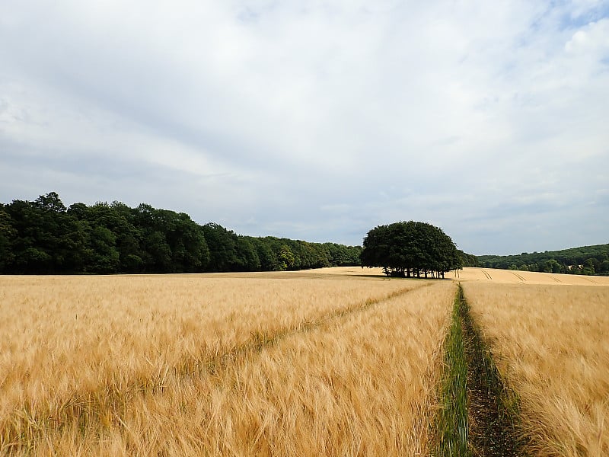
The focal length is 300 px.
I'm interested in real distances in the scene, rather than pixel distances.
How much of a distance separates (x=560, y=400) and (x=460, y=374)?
3.95 ft

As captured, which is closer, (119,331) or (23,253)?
(119,331)

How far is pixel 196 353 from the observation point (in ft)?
10.8

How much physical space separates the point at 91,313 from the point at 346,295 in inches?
343

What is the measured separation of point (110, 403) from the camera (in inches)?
86.0

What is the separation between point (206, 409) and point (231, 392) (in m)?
0.29

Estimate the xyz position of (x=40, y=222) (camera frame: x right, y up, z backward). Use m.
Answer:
(-39.72, 0.97, -44.81)

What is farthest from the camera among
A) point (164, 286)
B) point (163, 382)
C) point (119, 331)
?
point (164, 286)

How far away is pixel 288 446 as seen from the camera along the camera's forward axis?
130 cm

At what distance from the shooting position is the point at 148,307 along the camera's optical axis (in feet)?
23.1

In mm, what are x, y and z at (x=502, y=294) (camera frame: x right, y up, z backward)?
(9820, -3261, -14734)

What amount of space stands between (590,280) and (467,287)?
4399 cm

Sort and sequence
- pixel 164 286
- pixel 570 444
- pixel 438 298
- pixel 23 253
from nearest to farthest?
1. pixel 570 444
2. pixel 438 298
3. pixel 164 286
4. pixel 23 253

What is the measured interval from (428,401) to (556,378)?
127cm

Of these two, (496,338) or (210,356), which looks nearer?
(210,356)

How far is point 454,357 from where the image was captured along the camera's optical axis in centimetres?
361

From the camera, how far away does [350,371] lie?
2480 mm

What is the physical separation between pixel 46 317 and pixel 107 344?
10.7 ft

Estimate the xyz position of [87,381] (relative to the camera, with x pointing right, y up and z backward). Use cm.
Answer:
(-170, -119, -232)

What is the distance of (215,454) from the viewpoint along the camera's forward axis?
122 cm

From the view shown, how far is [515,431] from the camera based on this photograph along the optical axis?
206 centimetres

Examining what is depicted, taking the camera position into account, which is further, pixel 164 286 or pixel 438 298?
pixel 164 286

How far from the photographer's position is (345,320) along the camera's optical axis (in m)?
6.01
